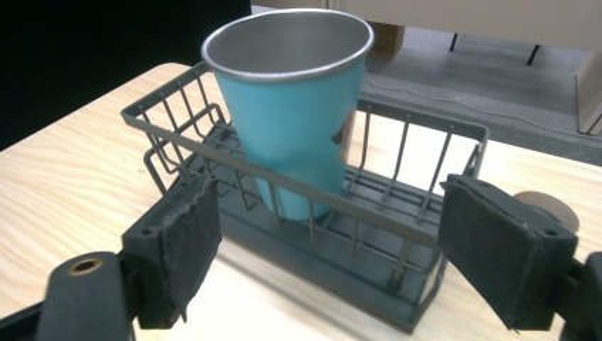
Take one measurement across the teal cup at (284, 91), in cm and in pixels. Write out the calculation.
Actual size ≈ 7.1 cm
Endpoints: (216, 77), (356, 107)
Apparent size = sqrt((356 - 216)^2 + (107 - 77)^2) = 143 px
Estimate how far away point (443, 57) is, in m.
1.843
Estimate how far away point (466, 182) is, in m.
0.086
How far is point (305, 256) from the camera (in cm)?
22.9
